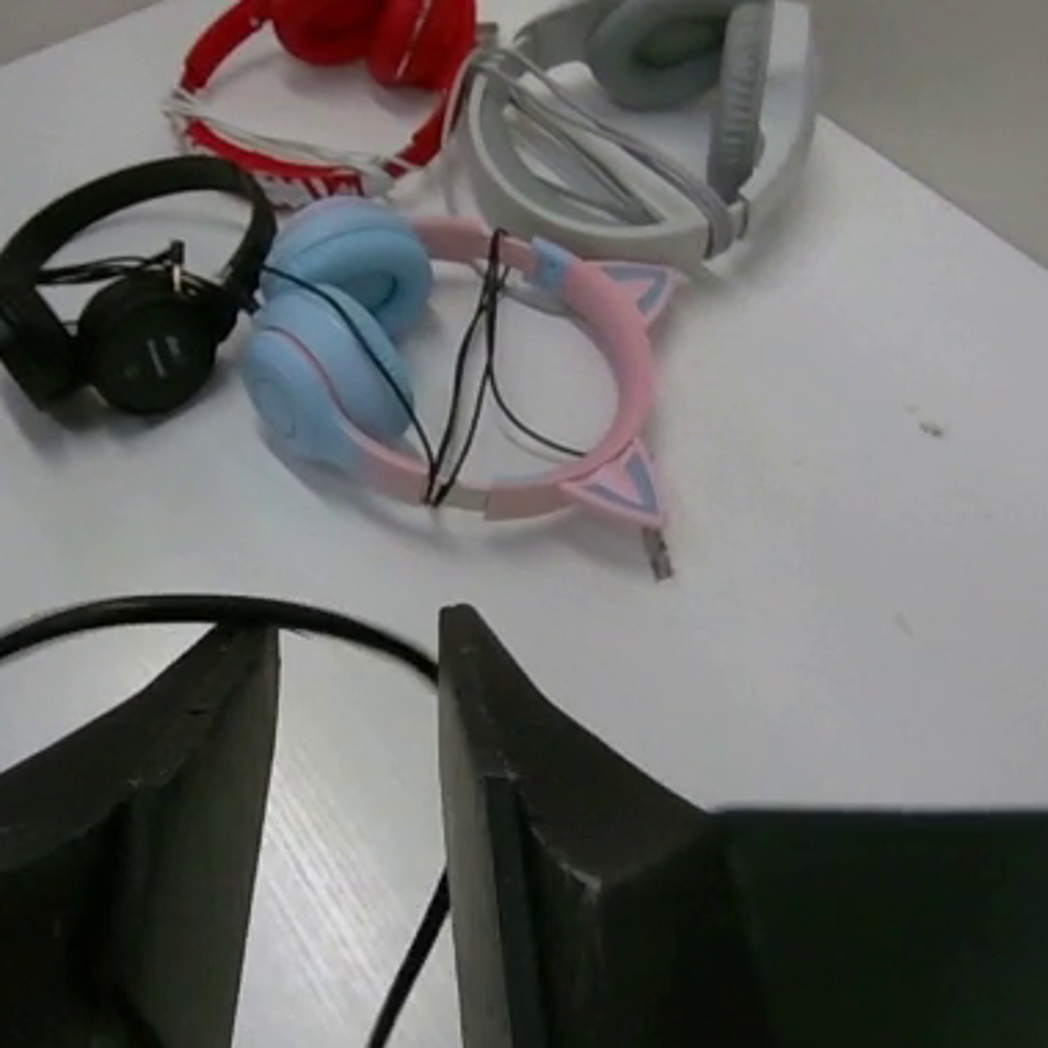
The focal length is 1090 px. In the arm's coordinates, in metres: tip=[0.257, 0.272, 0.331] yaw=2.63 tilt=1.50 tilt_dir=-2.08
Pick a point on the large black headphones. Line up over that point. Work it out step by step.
Large black headphones: at (142, 343)
Going straight down, the gripper lands at: (405, 1029)
Error right in the picture: about -0.128 m
Error up in the picture: about 0.295 m
Picture right, in the arm's axes = (cos(yaw), sin(yaw)) = (cos(2.63), sin(2.63)) = (-0.872, 0.490)
Picture up, in the arm's axes = (-sin(yaw), cos(yaw)) = (-0.490, -0.872)
Move = error right * picture right + error up * picture up = -0.128 * (-0.872, 0.490) + 0.295 * (-0.490, -0.872) = (-0.033, -0.320) m
Goal = tip + move = (0.257, 0.272) + (-0.033, -0.320) = (0.224, -0.048) m
Distance to move = sqrt((-0.033)^2 + (-0.320)^2) = 0.322 m
Lined up before the move (within 0.02 m)? 0.322 >= 0.02, so no
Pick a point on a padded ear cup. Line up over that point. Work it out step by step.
Padded ear cup: at (351, 246)
Going straight down, the gripper lands at: (405, 1029)
Error right in the picture: about -0.025 m
Error up in the picture: about 0.332 m
Picture right, in the arm's axes = (cos(yaw), sin(yaw)) = (cos(2.63), sin(2.63)) = (-0.872, 0.490)
Picture up, in the arm's axes = (-sin(yaw), cos(yaw)) = (-0.490, -0.872)
Move = error right * picture right + error up * picture up = -0.025 * (-0.872, 0.490) + 0.332 * (-0.490, -0.872) = (-0.141, -0.302) m
Goal = tip + move = (0.257, 0.272) + (-0.141, -0.302) = (0.116, -0.030) m
Distance to move = sqrt((-0.141)^2 + (-0.302)^2) = 0.333 m
Lined up before the move (within 0.02 m)? 0.333 >= 0.02, so no
